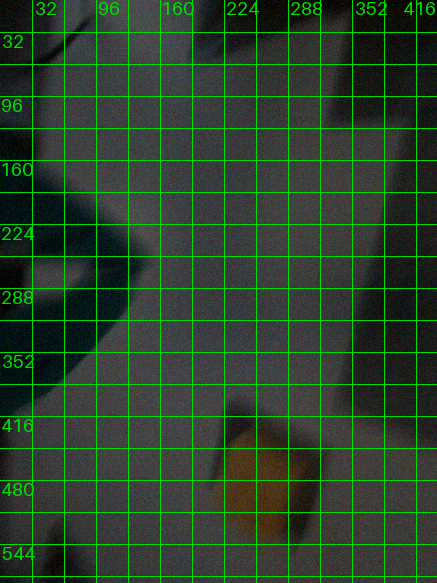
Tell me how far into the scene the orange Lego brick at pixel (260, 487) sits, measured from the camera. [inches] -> about 5.2 in
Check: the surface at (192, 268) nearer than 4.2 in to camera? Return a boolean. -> false
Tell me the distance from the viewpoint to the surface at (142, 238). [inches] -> about 8.1 in
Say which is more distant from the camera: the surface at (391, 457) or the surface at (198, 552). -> the surface at (198, 552)
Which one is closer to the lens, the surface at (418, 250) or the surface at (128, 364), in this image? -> the surface at (418, 250)
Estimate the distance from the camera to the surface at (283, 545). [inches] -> about 5.8 in
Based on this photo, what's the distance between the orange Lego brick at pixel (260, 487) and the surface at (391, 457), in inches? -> about 2.1 in
